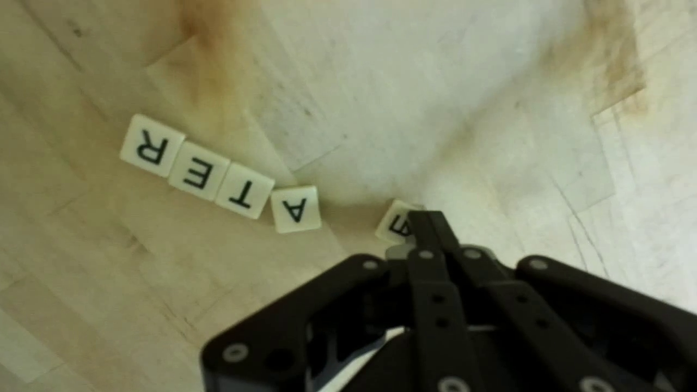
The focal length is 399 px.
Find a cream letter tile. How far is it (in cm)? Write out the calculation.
Location: (393, 219)
Opposite edges: (386, 242), (408, 203)
Apparent span = √((408 - 386)² + (242 - 203)²) = 45 px
Real span ≈ 2.0 cm
Distance from the camera = focal length × real span / apparent span = 399 × 2.0 / 45 = 17.7 cm
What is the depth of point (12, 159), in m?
0.151
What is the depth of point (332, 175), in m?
0.164
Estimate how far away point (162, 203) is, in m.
0.163
